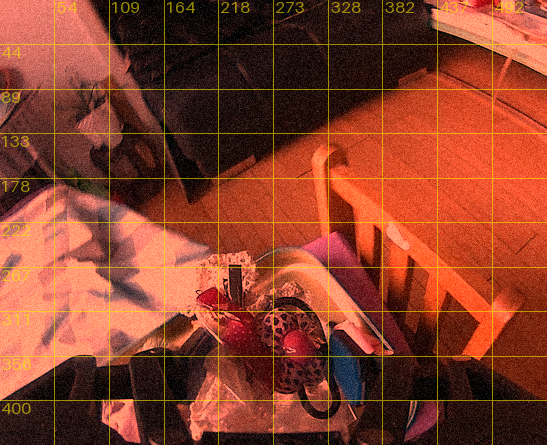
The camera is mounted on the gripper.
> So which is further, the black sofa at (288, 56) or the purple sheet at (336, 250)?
the black sofa
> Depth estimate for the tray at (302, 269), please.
~33.0 cm
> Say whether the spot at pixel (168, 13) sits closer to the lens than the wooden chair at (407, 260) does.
no
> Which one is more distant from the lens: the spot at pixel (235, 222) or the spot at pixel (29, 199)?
the spot at pixel (235, 222)
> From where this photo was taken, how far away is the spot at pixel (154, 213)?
~112.7 cm
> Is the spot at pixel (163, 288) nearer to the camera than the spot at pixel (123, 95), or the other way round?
the spot at pixel (163, 288)
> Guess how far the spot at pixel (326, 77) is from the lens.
~98.4 cm
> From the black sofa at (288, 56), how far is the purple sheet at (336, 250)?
~74.6 cm
